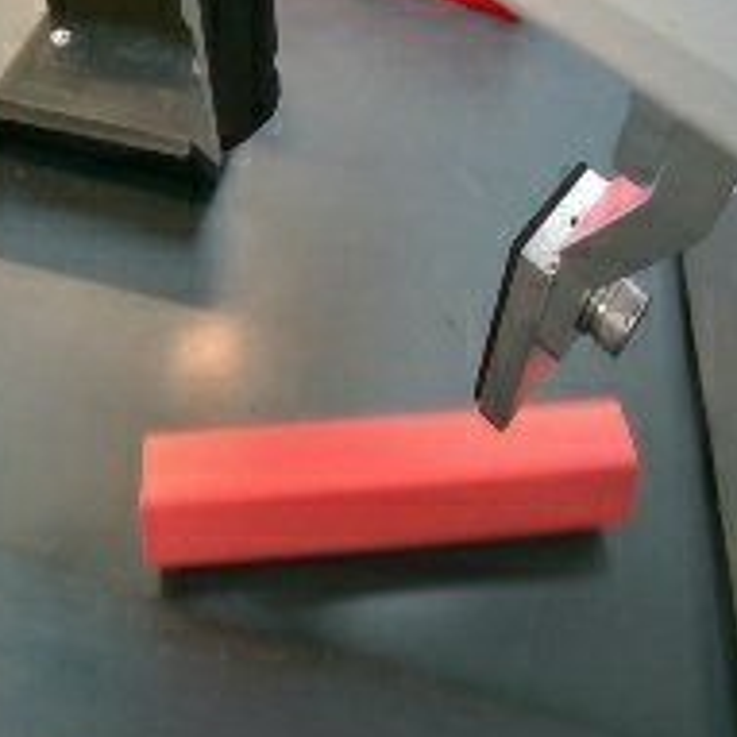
In terms of distance to the camera, which is greater: the bar located at (383, 488) or the fixture located at (82, 32)?
A. the fixture B. the bar

A

Distance of the point at (723, 704) from the lens?
A. 380mm B. 769mm C. 188mm

C

How far does the point at (646, 395) lie from the point of view of this shot?
A. 415mm B. 237mm

B

Give me the range from the camera to the point at (584, 441).
A. 269mm B. 190mm

B

depth from camera for the point at (441, 391)
A. 230mm B. 322mm C. 635mm D. 452mm

A

